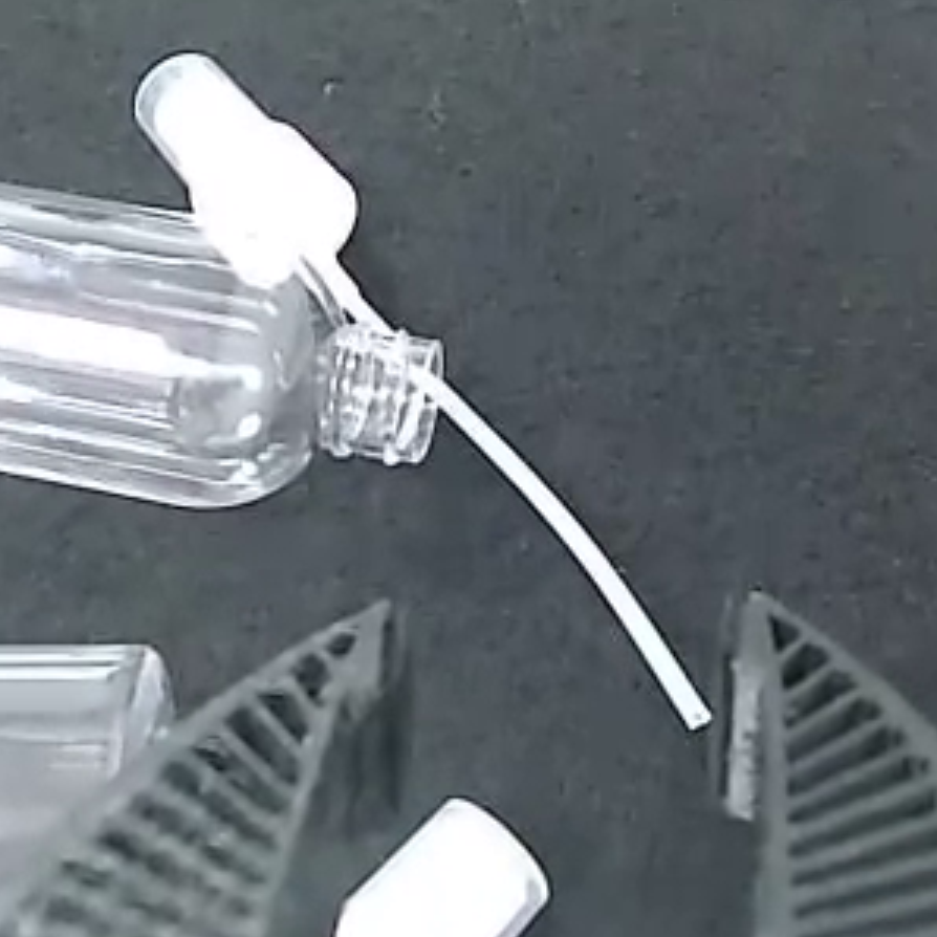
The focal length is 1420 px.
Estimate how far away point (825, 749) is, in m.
0.11
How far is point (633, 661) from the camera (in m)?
0.20
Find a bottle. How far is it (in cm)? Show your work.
Location: (55, 338)
Opposite edges: (8, 470), (60, 195)
Apparent span = √((60 - 8)² + (470 - 195)²) = 280 px
Real span ≈ 4.2 cm
Depth = focal length · real span / apparent span = 1420 · 4.2 / 280 = 21.3 cm
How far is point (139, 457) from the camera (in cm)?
20.5
